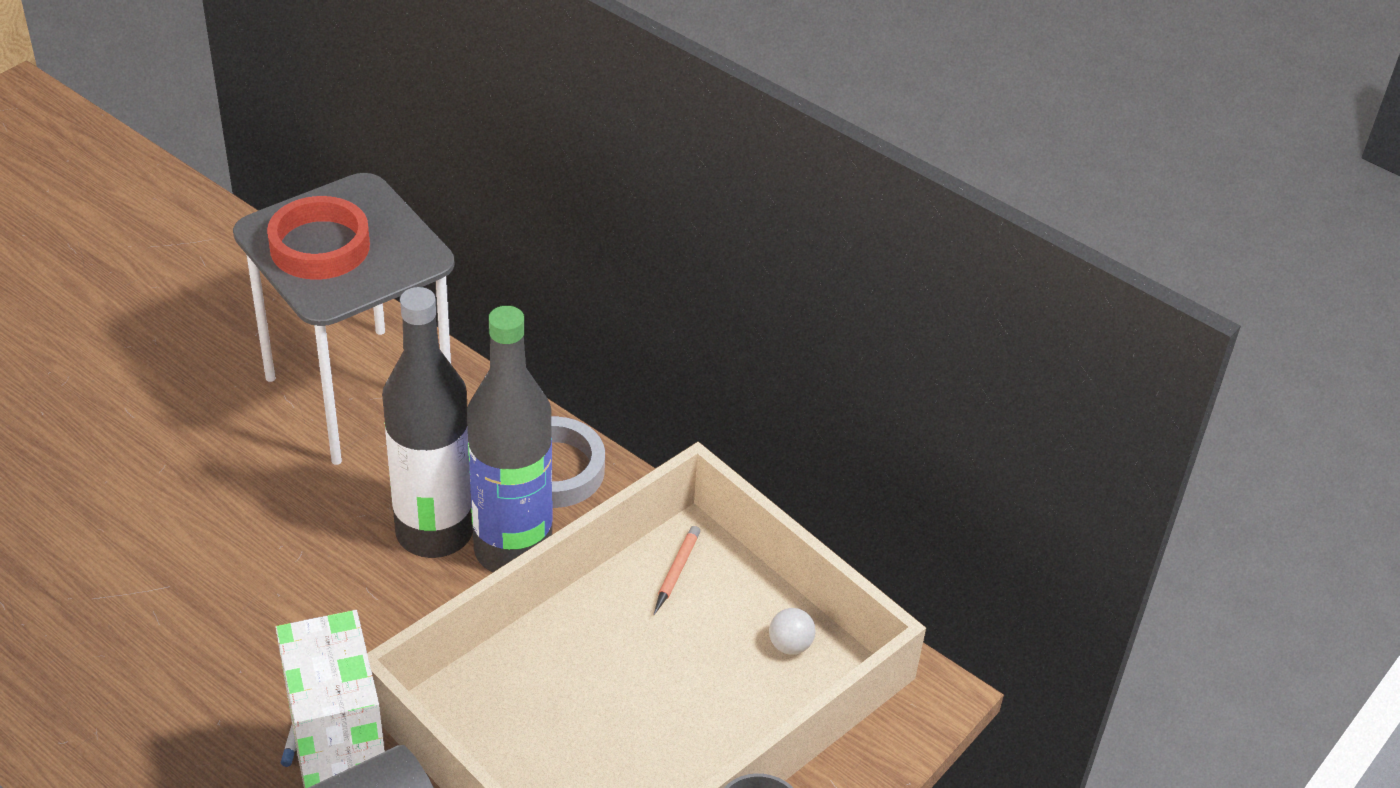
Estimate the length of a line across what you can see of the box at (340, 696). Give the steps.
Real span ~ 6.8 cm
Endpoints: (289, 707), (375, 690)
Span in pixels = sqrt((375 - 289)**2 + (707 - 690)**2) = 88 px
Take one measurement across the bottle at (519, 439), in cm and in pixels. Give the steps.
Real span ~ 7.4 cm
Endpoints: (468, 439), (551, 439)
Span in pixels = 551 - 468 = 83 px
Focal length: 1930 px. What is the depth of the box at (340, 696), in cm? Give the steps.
Depth = focal length * real span / span in pixels = 1930 * 6.8 / 88 = 149.1 cm
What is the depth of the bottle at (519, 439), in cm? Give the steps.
Depth = focal length * real span / span in pixels = 1930 * 7.4 / 83 = 172.1 cm
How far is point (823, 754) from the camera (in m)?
1.72
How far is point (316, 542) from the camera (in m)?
1.86
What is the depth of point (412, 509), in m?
1.81
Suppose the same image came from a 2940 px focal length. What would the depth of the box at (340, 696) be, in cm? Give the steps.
Depth = focal length * real span / span in pixels = 2940 * 6.8 / 88 = 227.2 cm
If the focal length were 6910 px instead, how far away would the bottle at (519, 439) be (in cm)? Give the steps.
Depth = focal length * real span / span in pixels = 6910 * 7.4 / 83 = 616.1 cm
